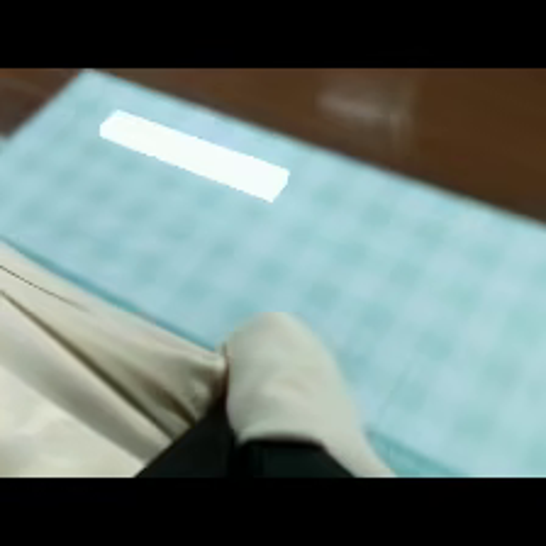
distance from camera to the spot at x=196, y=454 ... 143 mm
